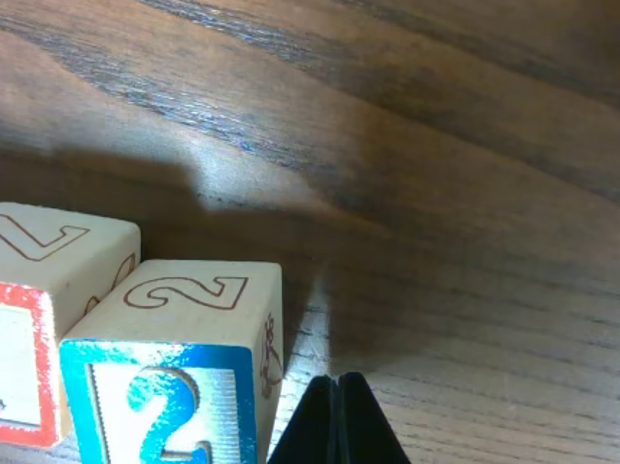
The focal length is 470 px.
Relative to the camera, the spot at pixel (602, 201) sits at a depth of 0.09 metres.
The distance separating the spot at pixel (71, 448) and the spot at pixel (79, 99) is roughly 0.09 metres.
Going straight from the spot at pixel (617, 285) to the spot at pixel (602, 201) covers 0.02 metres.
In this image, the depth of the spot at pixel (79, 99) is roughly 0.09 metres.
When the spot at pixel (71, 448) and the spot at pixel (146, 190) are compared by distance to the camera, the closer is the spot at pixel (146, 190).
The spot at pixel (532, 237) appears at a camera distance of 0.09 metres.
distance from the spot at pixel (505, 321) to the spot at pixel (146, 190) is roughly 0.08 metres
